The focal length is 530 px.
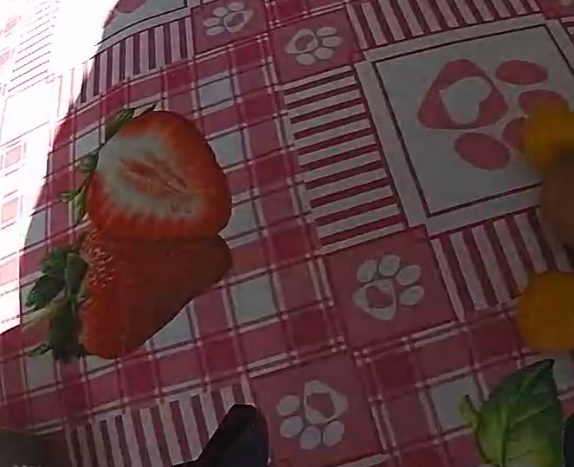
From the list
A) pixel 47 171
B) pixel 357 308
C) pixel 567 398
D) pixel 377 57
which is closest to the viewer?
pixel 567 398

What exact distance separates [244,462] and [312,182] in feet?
0.289

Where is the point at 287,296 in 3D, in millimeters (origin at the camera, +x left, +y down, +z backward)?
(0, 18, -151)

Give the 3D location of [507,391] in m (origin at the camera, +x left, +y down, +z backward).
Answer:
(-0.056, 0.041, -0.126)

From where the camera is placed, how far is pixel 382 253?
5.86 inches

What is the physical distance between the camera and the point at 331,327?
14.5cm

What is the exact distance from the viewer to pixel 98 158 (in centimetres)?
18.9

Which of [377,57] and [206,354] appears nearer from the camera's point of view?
[206,354]

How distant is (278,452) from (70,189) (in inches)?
4.74

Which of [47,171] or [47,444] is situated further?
[47,171]

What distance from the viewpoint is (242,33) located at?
196mm

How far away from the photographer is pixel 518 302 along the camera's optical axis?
12.4cm

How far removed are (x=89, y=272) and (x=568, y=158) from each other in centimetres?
15.2

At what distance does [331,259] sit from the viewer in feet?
0.499

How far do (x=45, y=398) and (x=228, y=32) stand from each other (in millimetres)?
147

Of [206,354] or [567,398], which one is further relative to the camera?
[206,354]

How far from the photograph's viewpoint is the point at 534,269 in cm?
13.6

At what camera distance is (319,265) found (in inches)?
6.00

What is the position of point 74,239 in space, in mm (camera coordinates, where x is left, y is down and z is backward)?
(76, 1, -179)

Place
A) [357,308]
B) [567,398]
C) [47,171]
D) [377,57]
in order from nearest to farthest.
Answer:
1. [567,398]
2. [357,308]
3. [377,57]
4. [47,171]

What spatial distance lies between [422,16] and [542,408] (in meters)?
0.139

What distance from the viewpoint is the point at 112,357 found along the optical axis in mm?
158

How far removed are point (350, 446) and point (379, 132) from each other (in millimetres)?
94
